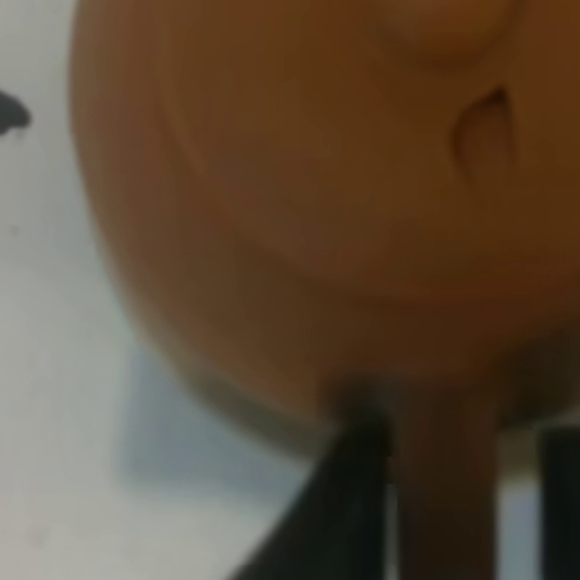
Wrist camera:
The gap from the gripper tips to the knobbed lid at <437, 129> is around four centimetres.
